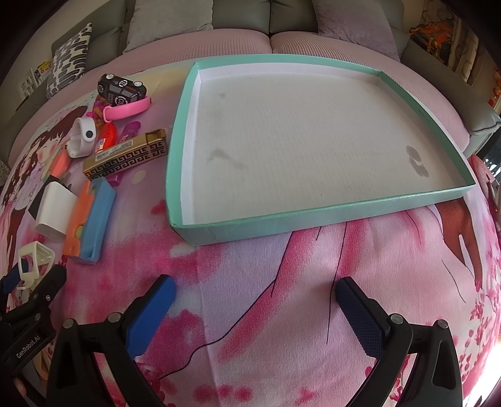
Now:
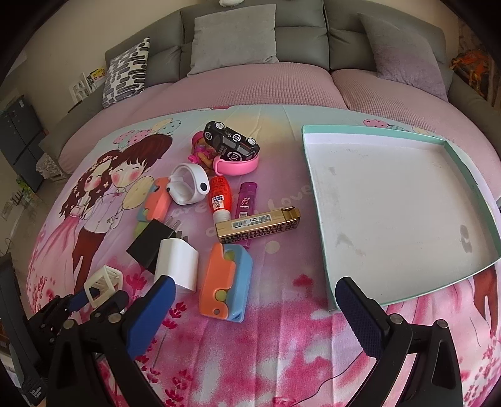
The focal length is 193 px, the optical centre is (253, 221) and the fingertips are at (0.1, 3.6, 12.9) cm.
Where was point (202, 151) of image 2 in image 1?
[99, 106]
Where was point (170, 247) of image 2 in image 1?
[45, 192]
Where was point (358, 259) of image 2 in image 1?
[238, 174]
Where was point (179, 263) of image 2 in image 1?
[50, 206]
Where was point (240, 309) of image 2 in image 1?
[92, 244]
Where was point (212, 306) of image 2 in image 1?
[70, 244]
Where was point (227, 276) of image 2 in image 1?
[85, 210]
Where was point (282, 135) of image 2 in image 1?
[182, 79]
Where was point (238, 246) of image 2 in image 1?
[100, 179]
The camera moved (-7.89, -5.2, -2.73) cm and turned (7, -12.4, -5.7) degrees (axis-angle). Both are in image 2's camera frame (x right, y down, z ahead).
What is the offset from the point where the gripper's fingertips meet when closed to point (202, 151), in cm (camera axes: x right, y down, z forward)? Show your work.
Match in image 1: (99, 106)
Lens distortion: too large to triangulate
Depth ≈ 23.9 cm
Right of the camera ≈ -6.8 cm
Down from the camera ≈ -9.3 cm
Offset = (right, down, depth) − fingertips = (-6.8, -9.3, 23.9) − (0.1, 3.6, 12.9) = (-6.9, -12.9, 11.0) cm
Between the fingers? no
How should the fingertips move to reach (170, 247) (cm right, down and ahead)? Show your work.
Match in image 1: (45, 192)
Lens distortion: too large to triangulate
Depth ≈ 15.7 cm
Right of the camera ≈ -7.4 cm
Down from the camera ≈ 2.3 cm
Offset = (right, down, depth) − fingertips = (-7.4, 2.3, 15.7) − (0.1, 3.6, 12.9) = (-7.5, -1.3, 2.8) cm
Between the fingers? no
